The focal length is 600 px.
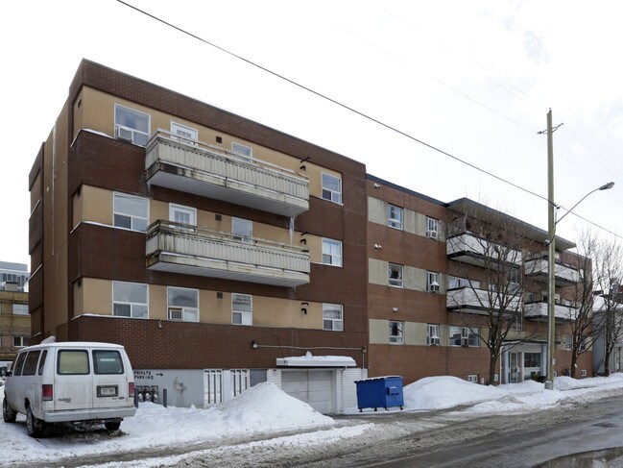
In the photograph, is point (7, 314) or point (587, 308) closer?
point (587, 308)

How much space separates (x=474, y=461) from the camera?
10544 mm

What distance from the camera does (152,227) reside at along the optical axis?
19.7m

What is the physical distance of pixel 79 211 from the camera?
19.3 m

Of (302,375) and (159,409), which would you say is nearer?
(159,409)

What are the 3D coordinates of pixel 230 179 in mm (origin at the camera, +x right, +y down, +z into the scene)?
(-2881, -1955, 21315)

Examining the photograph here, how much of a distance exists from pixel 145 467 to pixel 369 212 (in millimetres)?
21012

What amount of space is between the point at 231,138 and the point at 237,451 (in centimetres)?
1435

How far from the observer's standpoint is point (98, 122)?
19.5m

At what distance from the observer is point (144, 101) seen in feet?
68.0

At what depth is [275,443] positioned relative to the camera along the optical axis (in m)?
12.4

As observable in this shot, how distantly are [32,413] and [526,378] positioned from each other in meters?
36.0

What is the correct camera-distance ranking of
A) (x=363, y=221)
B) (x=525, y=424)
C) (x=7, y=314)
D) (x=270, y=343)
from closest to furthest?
1. (x=525, y=424)
2. (x=270, y=343)
3. (x=363, y=221)
4. (x=7, y=314)

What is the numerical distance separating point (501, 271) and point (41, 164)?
2274 centimetres

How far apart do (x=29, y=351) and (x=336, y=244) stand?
616 inches

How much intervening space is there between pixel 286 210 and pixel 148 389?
907 centimetres

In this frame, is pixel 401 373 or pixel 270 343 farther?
pixel 401 373

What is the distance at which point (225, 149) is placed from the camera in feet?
71.3

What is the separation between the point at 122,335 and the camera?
1875 cm

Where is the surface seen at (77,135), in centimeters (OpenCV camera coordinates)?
(-774, -327, 1973)

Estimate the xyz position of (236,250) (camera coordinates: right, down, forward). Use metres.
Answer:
(-2.67, 0.58, 21.25)

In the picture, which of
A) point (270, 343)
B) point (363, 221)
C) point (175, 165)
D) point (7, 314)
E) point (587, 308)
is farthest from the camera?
point (7, 314)

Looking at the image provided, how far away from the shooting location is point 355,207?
2830 cm
